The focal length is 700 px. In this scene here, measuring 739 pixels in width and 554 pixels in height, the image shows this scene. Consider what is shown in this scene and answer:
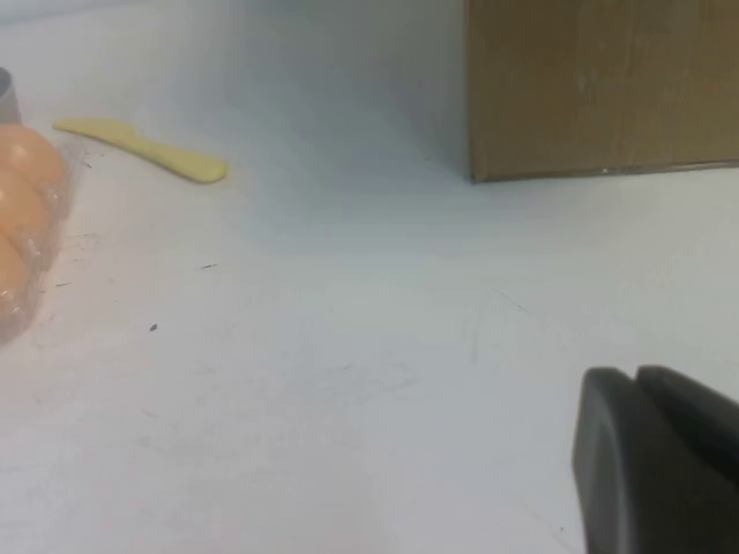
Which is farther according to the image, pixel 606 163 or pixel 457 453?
pixel 606 163

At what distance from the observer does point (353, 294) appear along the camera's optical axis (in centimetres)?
33.7

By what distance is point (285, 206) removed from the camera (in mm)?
403

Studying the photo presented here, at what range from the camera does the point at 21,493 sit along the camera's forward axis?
27.7cm

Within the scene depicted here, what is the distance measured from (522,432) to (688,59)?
20.2 centimetres

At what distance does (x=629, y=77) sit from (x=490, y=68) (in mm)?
68

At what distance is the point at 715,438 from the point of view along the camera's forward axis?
0.294ft

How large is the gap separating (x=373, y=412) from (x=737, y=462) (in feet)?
0.671

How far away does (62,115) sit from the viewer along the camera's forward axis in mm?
535

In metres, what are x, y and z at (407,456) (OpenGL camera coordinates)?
(0.018, -0.065, -0.265)

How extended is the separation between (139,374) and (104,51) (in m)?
0.416

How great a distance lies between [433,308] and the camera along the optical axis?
1.060 feet

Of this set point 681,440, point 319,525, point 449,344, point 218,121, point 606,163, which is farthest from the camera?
point 218,121

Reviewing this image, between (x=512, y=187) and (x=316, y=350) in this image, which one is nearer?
(x=316, y=350)

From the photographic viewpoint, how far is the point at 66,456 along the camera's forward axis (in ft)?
0.943

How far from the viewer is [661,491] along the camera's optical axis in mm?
75

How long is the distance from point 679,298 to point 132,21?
575mm

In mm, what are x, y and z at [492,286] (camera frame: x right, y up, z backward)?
(62, -1, -328)

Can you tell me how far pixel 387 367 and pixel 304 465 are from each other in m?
0.057

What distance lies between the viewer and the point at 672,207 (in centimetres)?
35.5

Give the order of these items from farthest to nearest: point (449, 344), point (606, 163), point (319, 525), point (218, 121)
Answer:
1. point (218, 121)
2. point (606, 163)
3. point (449, 344)
4. point (319, 525)

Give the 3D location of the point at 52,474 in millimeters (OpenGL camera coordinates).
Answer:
(-123, -76, -281)

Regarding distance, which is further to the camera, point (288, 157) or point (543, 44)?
point (288, 157)
